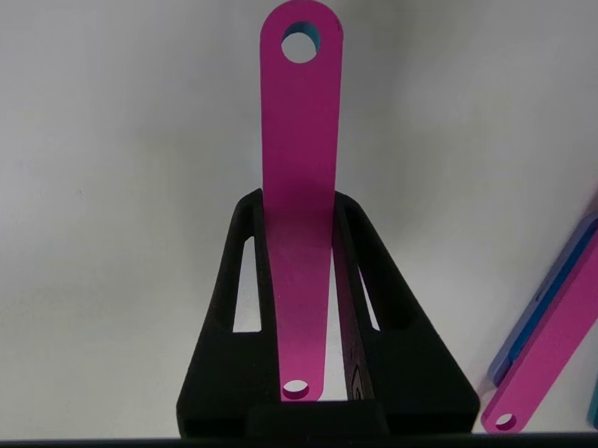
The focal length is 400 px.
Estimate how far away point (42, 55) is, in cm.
13.0
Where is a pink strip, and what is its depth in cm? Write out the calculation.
Pixel: (301, 186)
Endpoints: (263, 200), (334, 200)
Size in pixels = 334 − 263 = 71 px
Actual size ≈ 2.0 cm
Distance from the camera = focal length × actual size ÷ size in pixels = 400 × 2.0 ÷ 71 = 11.3 cm
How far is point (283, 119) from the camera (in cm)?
10.7
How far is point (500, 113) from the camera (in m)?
0.145
